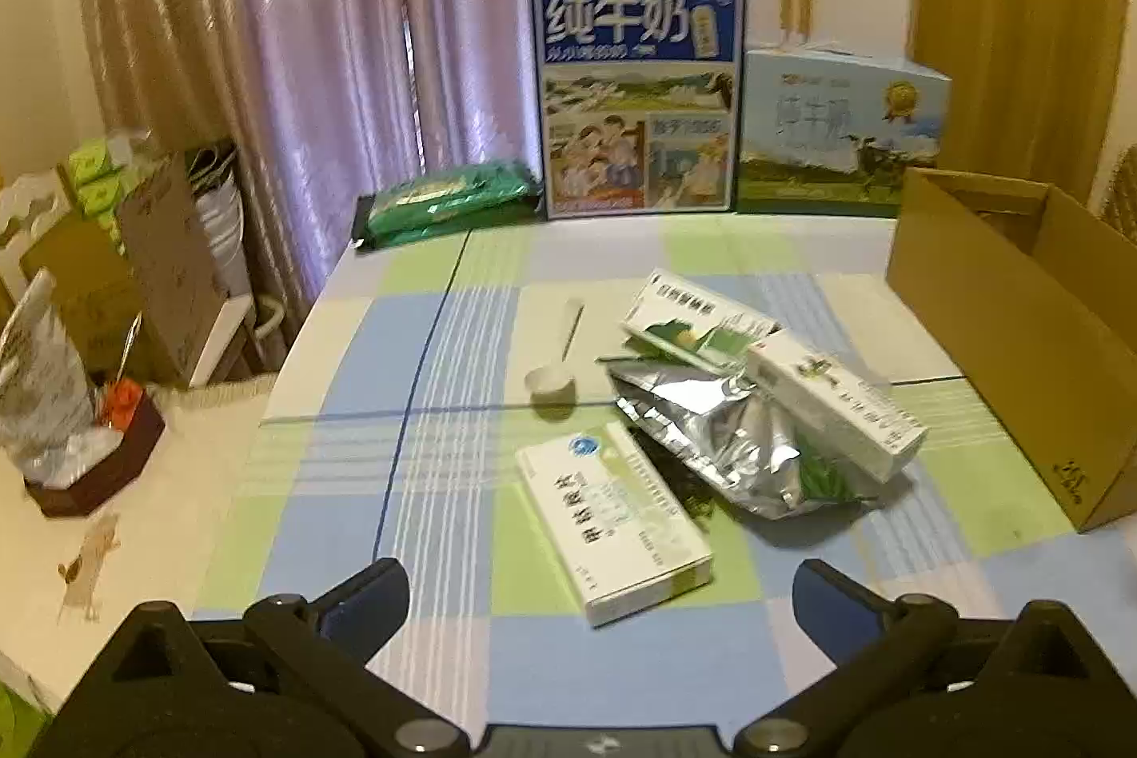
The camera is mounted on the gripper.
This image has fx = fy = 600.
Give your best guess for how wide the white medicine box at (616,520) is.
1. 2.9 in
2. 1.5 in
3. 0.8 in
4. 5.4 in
1. 2.9 in
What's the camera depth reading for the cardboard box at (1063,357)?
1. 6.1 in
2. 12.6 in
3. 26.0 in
2. 12.6 in
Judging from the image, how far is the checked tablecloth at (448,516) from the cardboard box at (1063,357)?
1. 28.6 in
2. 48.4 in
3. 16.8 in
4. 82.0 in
3. 16.8 in
